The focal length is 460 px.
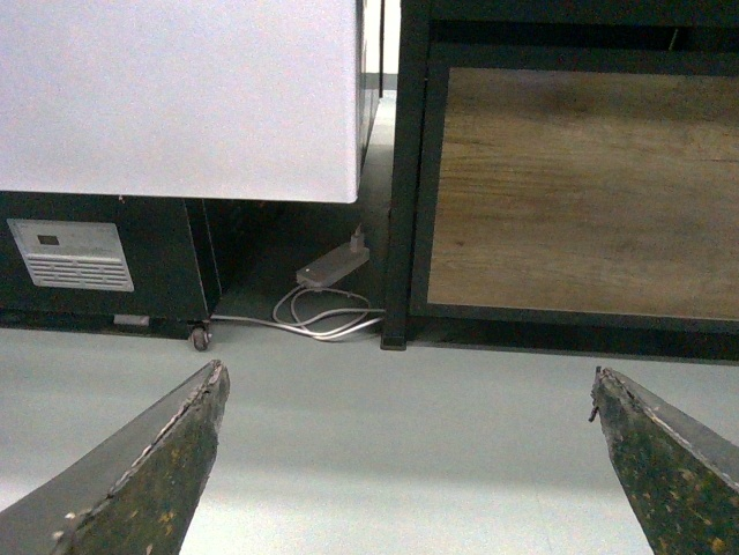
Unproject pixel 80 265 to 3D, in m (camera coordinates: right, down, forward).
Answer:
(-0.571, -0.034, 0.902)

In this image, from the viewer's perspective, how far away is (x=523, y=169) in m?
0.733

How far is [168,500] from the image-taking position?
0.247ft

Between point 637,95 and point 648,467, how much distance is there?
0.749 meters

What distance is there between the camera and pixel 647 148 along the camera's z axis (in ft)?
2.312

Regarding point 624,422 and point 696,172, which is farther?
point 696,172

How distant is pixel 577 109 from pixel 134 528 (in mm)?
770

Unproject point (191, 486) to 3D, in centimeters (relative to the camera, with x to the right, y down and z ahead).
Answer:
(-3.2, 3.7, 8.3)

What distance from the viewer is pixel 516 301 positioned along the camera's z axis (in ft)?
2.843

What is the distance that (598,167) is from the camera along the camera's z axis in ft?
2.369

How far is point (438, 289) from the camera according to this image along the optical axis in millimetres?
870

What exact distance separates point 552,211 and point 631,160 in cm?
13.6

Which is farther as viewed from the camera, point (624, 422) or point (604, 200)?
point (604, 200)

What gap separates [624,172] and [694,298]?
311 mm

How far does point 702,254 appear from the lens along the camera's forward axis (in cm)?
79.6

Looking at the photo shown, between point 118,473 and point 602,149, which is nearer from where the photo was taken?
point 118,473

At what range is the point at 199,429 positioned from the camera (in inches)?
3.33
